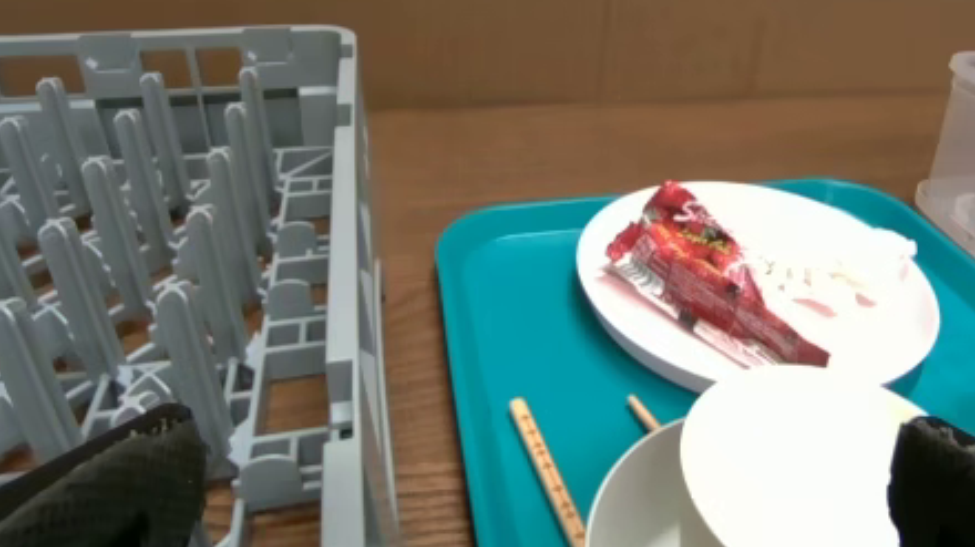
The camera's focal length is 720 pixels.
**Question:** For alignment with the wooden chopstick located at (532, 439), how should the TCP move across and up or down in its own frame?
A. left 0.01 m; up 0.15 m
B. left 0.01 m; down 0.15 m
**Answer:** B

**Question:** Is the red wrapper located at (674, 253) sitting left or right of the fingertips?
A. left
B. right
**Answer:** B

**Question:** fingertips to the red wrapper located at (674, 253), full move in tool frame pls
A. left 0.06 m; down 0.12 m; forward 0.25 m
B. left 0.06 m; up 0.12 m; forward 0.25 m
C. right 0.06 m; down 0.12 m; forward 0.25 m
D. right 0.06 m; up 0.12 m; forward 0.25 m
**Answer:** C

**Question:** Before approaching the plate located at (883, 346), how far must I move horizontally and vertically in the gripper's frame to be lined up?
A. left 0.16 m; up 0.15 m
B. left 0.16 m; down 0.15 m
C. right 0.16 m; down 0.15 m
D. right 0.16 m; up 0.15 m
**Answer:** C

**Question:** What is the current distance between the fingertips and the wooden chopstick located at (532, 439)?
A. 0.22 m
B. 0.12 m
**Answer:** A

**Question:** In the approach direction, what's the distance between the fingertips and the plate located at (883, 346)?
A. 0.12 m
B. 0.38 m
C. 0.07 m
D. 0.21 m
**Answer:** D

